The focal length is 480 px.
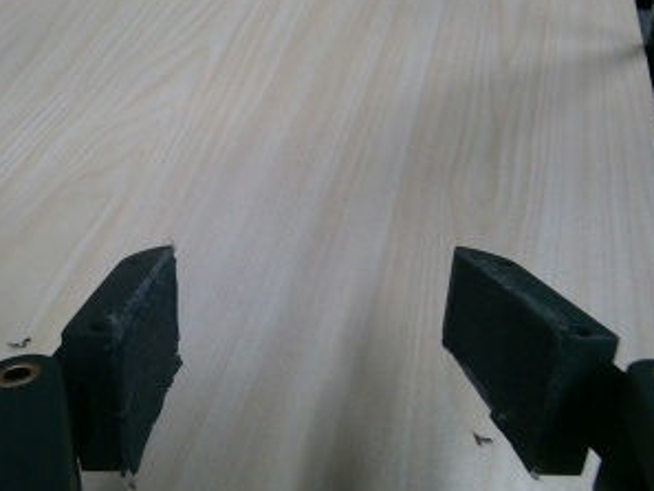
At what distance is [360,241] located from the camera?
0.634 ft

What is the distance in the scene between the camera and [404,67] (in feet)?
0.871

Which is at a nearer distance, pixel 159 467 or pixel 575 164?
pixel 159 467

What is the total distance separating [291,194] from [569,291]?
0.112 m

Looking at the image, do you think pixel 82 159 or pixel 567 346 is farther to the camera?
pixel 82 159

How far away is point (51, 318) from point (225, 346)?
70mm

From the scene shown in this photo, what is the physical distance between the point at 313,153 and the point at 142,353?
162mm

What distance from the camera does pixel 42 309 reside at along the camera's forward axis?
0.566 ft

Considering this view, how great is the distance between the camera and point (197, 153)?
22.5 cm

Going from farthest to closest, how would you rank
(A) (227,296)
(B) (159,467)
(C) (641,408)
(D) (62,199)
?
(D) (62,199)
(A) (227,296)
(B) (159,467)
(C) (641,408)

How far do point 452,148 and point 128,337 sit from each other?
187 millimetres

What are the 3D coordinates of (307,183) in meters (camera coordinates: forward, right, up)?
(0.212, -0.009, 0.027)

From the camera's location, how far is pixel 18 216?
0.660 ft

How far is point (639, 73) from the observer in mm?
258

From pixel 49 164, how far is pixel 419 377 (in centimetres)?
19.7

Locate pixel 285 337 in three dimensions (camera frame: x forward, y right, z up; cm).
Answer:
(16.7, -1.5, -3.2)

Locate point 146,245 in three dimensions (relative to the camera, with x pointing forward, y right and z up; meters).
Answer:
(0.191, -0.075, 0.000)

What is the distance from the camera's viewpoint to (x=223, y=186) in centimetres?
21.2

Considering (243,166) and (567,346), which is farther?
(243,166)

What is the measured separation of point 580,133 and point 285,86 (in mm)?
143

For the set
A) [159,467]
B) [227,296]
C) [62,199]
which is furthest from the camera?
[62,199]

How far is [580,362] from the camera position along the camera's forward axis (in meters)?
0.076

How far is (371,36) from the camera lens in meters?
0.285
